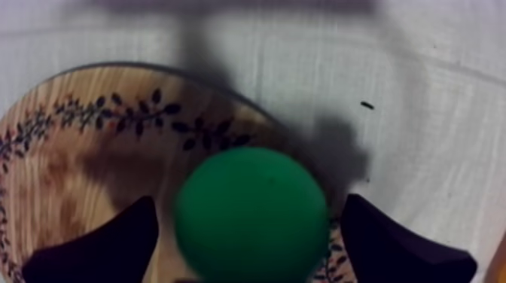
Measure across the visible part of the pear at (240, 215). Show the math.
Real span ≈ 5.8 cm
Endpoints: (175, 215), (327, 215)
Apparent span = 327 − 175 = 152 px
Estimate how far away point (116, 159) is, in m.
0.15
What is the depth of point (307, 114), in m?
0.15
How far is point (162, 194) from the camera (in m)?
0.16
